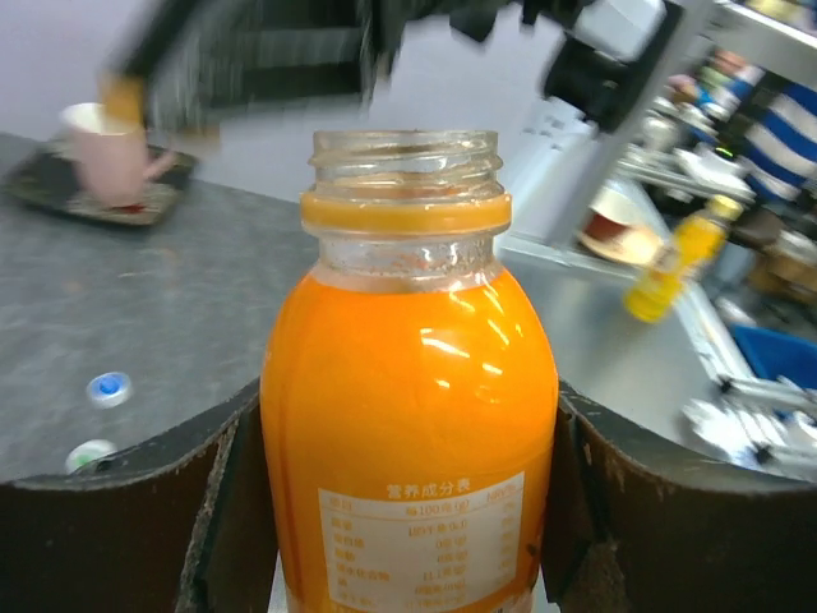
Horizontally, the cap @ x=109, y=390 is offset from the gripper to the left.
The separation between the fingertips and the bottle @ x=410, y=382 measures 3 in.
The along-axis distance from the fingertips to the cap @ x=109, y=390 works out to 6 in.
